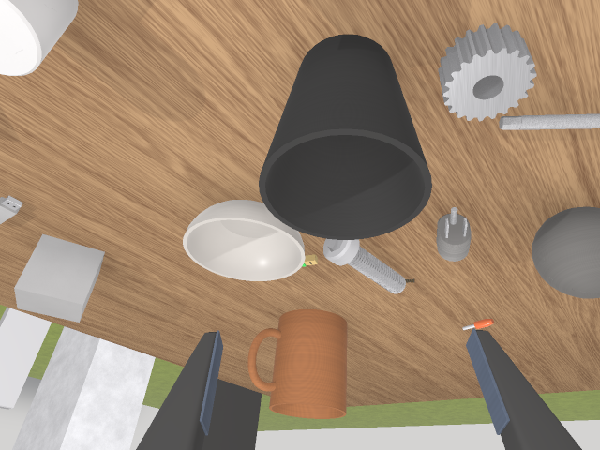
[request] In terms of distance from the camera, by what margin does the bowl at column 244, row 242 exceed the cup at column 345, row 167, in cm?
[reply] 14.1 cm
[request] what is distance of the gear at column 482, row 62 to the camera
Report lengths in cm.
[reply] 19.2 cm
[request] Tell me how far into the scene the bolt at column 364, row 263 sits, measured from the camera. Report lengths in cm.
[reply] 35.7 cm
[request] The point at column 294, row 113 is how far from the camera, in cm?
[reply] 17.3 cm
